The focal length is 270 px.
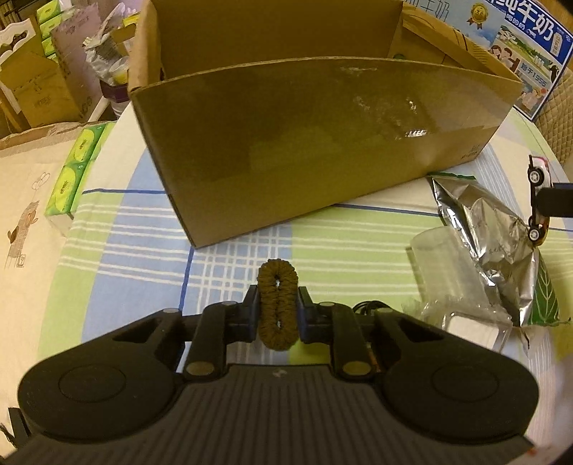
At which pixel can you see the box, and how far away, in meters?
(315, 143), 0.128 meters

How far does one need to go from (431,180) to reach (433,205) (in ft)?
0.09

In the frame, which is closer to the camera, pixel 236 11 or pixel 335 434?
pixel 335 434

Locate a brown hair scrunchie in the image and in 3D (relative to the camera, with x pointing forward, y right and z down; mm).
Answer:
(278,286), at (143, -1, 32)

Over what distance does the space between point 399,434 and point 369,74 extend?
125 millimetres

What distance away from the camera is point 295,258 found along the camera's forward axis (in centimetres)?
18.3

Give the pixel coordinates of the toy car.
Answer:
[537,176]

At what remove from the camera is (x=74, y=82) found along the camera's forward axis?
1.922ft

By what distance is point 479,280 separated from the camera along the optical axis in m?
0.15

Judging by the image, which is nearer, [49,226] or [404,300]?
[404,300]

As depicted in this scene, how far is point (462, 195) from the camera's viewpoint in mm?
195

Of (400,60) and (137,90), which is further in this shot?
(400,60)

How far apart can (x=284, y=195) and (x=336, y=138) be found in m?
0.05

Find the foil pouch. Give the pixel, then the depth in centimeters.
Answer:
(491, 243), 16.6 centimeters

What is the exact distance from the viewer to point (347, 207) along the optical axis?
0.21 meters

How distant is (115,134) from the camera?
0.23m

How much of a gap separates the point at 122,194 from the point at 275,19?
0.793 feet

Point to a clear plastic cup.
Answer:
(448, 265)

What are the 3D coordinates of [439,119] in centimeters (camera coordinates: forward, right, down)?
(14.9, 10.9, -7.4)

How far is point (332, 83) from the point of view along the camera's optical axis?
3.82 inches

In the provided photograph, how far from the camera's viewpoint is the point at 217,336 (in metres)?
0.08

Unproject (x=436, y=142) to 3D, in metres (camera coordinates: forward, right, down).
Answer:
(0.176, 0.123, -0.067)
